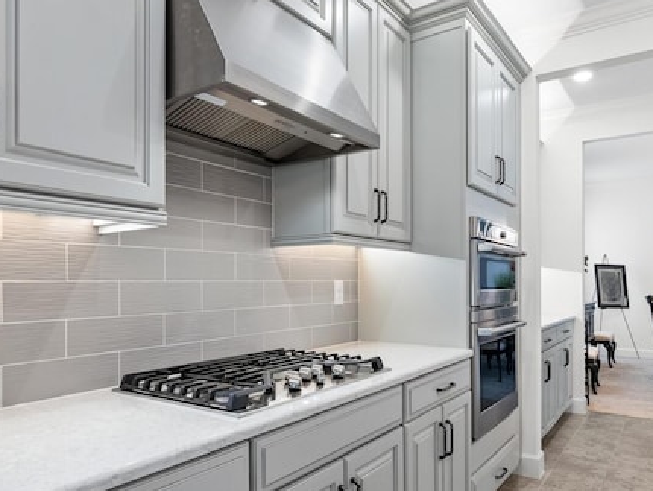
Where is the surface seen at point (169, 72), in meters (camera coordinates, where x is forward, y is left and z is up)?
(1.43, 0.43, 0.47)

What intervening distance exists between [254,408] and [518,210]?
2537 millimetres

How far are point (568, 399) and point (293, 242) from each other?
3.53 m

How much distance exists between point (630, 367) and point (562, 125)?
12.8ft

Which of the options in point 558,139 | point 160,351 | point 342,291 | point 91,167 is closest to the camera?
point 91,167

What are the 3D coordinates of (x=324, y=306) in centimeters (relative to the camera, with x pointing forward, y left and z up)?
(250, 1, -30)

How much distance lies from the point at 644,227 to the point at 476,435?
700 cm

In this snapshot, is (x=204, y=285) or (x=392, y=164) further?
(x=392, y=164)

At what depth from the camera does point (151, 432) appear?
43.5 inches

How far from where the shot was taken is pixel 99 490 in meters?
0.86

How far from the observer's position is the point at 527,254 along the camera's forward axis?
10.7 feet

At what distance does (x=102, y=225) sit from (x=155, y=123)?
38cm

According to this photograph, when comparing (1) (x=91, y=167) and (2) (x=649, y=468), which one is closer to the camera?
(1) (x=91, y=167)

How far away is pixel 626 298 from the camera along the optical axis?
25.4ft

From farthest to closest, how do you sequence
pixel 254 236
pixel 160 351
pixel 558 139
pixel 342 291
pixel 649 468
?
pixel 558 139 → pixel 649 468 → pixel 342 291 → pixel 254 236 → pixel 160 351

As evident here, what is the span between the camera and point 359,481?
154cm

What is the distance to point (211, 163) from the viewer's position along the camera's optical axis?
1969 mm

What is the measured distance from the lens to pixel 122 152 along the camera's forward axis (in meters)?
1.29

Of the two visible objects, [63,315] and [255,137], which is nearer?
[63,315]

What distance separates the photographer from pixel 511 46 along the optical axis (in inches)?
119

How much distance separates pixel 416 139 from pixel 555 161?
3.07 m

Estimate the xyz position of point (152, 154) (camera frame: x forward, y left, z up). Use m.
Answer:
(1.36, 0.46, 0.24)

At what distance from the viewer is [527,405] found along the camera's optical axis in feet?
10.4
